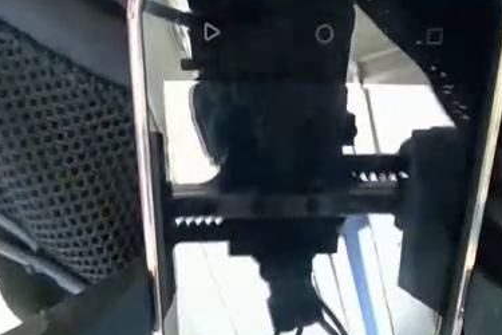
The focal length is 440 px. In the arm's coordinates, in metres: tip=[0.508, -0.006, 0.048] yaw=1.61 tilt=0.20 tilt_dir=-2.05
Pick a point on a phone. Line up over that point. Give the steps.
Phone: at (311, 207)
Going straight down, the gripper lands at: (311, 281)
Offset right in the picture: about 0.001 m
Offset up in the picture: about 0.022 m
Picture right, in the arm's axes = (cos(yaw), sin(yaw)) = (cos(1.61), sin(1.61)) = (-0.039, 0.999)
Picture up, in the arm's axes = (-sin(yaw), cos(yaw)) = (-0.999, -0.039)
Move = offset right * picture right + offset up * picture up = 0.001 * (-0.039, 0.999) + 0.022 * (-0.999, -0.039) = (-0.022, 0.000) m
Target = tip + move = (0.508, -0.006) + (-0.022, 0.000) = (0.486, -0.006) m
Distance to move = sqrt((-0.022)^2 + 0.000^2) = 0.022 m
Lined up before the move (within 0.02 m)? 0.022 >= 0.02, so no
